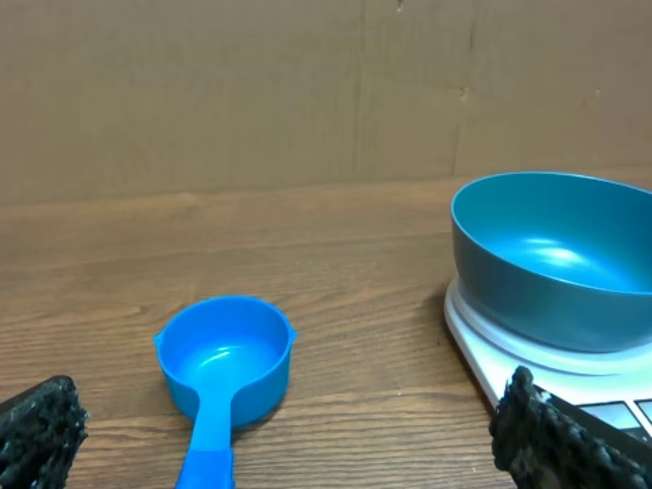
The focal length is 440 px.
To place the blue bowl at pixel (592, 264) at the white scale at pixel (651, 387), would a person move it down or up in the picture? Down
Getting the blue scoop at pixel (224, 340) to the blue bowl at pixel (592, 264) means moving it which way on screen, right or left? Right
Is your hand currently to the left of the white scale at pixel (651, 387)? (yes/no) Yes
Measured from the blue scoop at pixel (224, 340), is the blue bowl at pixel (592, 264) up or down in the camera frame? Up
